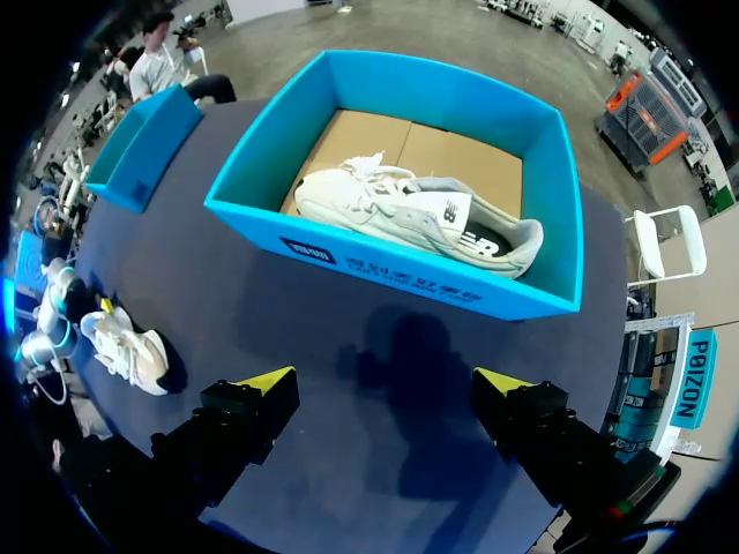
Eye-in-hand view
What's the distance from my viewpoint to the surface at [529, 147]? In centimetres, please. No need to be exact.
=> Approximately 32 cm
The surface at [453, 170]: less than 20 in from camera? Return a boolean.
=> True
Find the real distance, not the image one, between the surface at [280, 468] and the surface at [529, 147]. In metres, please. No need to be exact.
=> Approximately 0.65 m
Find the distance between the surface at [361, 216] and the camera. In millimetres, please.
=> Approximately 240 mm
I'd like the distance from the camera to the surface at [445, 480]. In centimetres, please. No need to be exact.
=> Approximately 26 cm
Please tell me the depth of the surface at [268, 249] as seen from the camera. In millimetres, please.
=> Approximately 310 mm
